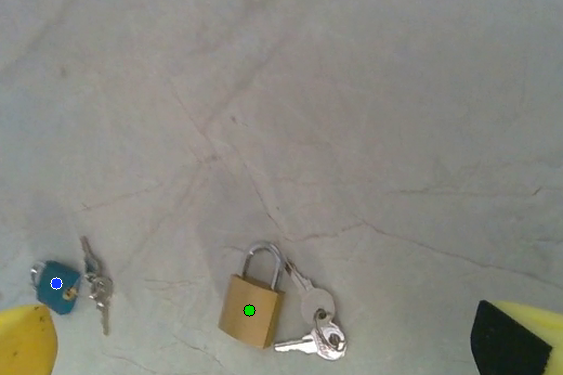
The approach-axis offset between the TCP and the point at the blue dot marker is 12 cm.
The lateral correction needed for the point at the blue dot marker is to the left.
